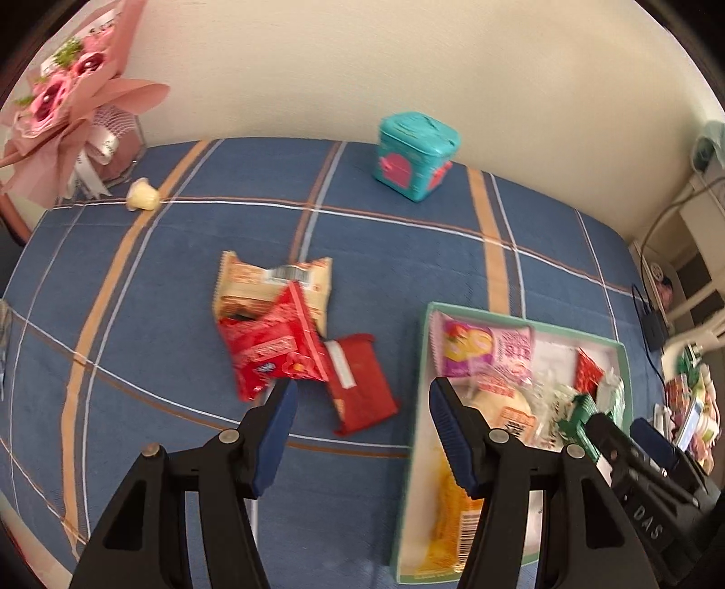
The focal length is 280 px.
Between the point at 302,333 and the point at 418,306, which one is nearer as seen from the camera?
the point at 302,333

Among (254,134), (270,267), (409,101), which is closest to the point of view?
(270,267)

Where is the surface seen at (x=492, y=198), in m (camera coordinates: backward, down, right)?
(-0.340, -0.160, 0.186)

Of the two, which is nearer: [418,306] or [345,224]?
[418,306]

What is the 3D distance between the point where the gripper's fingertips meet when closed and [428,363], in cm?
9.6

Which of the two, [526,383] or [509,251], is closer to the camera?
[526,383]

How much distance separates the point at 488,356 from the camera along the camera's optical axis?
20.0cm

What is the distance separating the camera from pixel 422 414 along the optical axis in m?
0.209

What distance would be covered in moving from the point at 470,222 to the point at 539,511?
331 mm

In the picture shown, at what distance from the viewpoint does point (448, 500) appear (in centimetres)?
15.8

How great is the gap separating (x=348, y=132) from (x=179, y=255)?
12.05 inches

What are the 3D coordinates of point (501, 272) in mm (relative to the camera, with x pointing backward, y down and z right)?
(-279, -44, 155)

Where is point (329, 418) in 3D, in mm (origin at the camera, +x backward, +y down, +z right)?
(-204, 83, -24)

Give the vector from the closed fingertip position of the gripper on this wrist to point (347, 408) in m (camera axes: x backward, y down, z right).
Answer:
(-0.057, 0.033, -0.010)

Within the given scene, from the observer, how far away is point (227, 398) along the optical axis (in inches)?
7.82

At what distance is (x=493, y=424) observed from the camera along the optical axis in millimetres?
169

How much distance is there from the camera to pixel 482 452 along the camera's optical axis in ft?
0.226

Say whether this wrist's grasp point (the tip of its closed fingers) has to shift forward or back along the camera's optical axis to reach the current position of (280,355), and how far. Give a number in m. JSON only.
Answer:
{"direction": "forward", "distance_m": 0.048}

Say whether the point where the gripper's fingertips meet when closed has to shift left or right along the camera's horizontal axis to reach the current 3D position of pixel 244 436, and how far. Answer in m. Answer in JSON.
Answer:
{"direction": "left", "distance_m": 0.033}

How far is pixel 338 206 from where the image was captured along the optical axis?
29.0 centimetres

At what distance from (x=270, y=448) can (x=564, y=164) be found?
0.549 metres

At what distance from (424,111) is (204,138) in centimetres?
37.3

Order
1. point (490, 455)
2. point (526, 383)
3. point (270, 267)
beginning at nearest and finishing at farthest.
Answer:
point (490, 455), point (526, 383), point (270, 267)

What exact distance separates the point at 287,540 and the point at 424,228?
1.071 ft

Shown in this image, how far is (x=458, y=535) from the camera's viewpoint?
13.2 centimetres

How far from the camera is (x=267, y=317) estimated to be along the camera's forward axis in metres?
0.178

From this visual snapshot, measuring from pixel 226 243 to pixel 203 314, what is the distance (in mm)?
79
